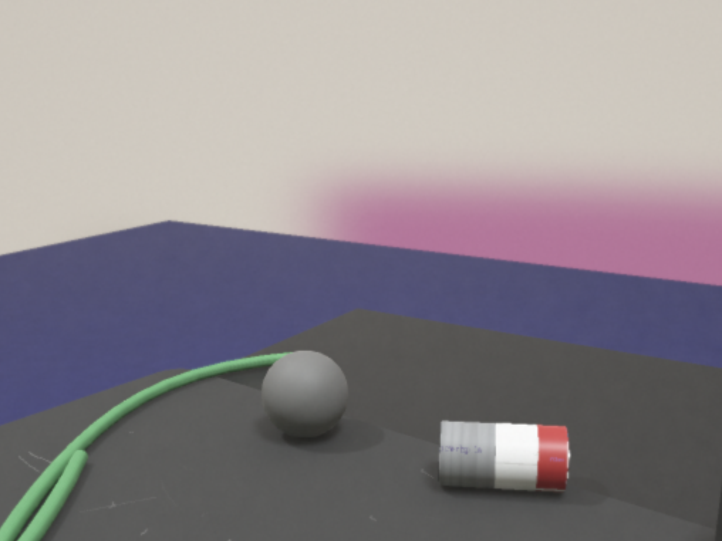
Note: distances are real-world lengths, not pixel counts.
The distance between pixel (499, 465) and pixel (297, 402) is 0.094 m.
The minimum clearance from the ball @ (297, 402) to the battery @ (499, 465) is 0.051 m.
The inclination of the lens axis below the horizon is 13°.
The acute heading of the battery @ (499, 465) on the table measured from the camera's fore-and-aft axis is 82°.
